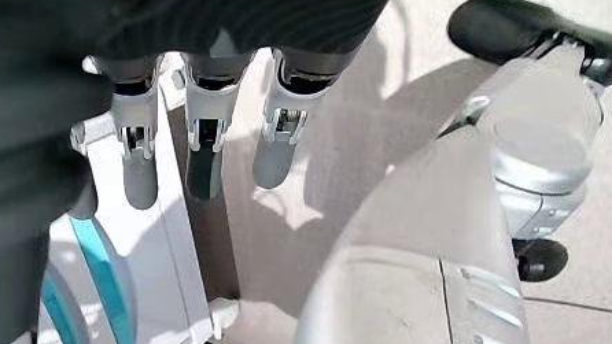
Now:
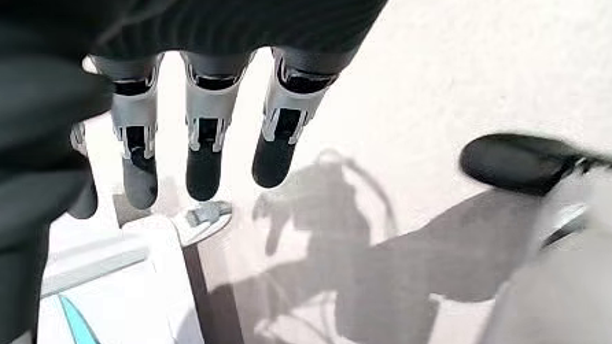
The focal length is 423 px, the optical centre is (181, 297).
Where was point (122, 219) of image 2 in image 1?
hidden
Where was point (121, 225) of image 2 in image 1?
hidden
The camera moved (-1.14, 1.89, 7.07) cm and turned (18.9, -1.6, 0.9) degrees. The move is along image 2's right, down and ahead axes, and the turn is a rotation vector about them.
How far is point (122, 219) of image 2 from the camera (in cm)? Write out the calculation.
In image 1: hidden, so can't triangulate
Depth ≈ 79.4 cm
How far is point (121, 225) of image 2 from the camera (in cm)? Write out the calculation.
In image 1: hidden, so can't triangulate
Depth ≈ 77.9 cm
